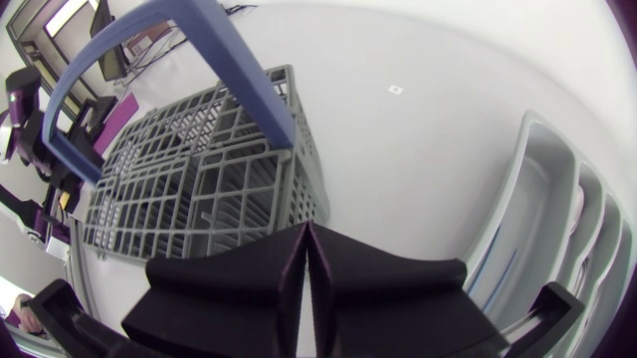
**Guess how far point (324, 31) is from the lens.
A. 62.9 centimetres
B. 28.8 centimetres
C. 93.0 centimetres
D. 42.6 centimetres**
D.

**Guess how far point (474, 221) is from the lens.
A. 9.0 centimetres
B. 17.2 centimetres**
B.

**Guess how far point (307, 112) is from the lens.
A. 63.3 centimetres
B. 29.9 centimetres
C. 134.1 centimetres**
B.

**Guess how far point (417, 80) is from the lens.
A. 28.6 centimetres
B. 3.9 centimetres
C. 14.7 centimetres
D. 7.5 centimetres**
A.

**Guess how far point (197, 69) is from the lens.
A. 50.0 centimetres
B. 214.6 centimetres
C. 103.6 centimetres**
A.

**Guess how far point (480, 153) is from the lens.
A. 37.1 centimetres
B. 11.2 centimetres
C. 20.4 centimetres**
C.

